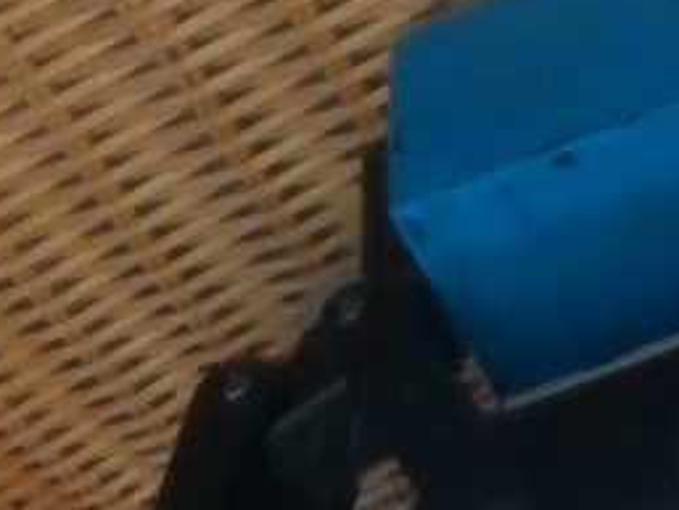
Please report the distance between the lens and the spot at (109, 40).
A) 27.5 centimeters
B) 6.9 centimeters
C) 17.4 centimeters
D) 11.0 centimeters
A
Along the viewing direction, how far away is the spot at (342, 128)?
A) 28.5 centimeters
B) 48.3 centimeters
A
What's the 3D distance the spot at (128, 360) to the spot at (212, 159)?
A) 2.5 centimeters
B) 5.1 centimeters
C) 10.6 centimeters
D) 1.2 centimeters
B
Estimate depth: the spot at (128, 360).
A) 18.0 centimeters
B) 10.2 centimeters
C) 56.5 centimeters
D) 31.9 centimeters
D
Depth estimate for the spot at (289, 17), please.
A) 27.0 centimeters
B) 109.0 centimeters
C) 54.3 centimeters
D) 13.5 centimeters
A
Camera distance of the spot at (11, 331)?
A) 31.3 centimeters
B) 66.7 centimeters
A
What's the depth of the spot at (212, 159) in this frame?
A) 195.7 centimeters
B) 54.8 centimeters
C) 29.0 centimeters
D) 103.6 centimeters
C
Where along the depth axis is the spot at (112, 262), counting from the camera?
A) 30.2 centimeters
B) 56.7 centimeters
A
